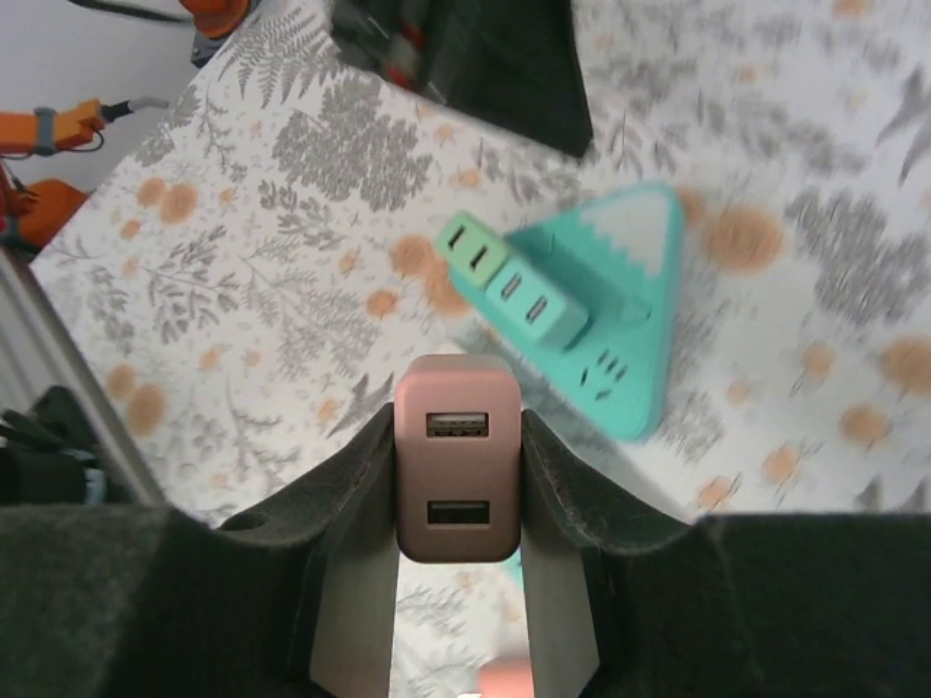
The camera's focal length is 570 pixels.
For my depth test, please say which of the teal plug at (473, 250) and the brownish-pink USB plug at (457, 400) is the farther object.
The teal plug.
